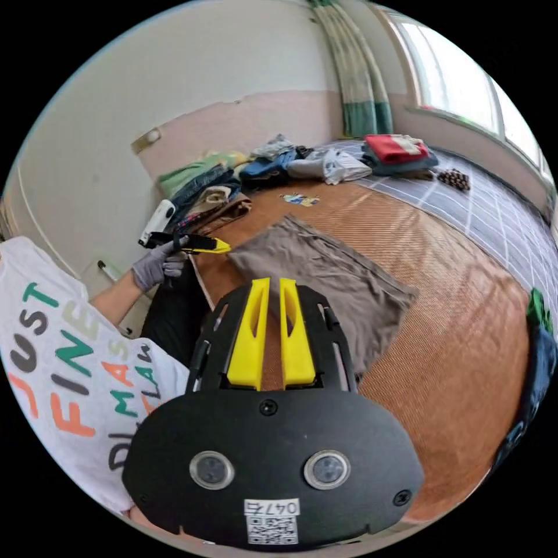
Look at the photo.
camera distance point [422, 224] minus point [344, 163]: -29.7 centimeters
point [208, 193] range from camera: 66.1 centimeters
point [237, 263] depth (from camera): 54.4 centimeters
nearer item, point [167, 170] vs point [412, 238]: point [412, 238]
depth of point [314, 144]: 161.5 centimeters
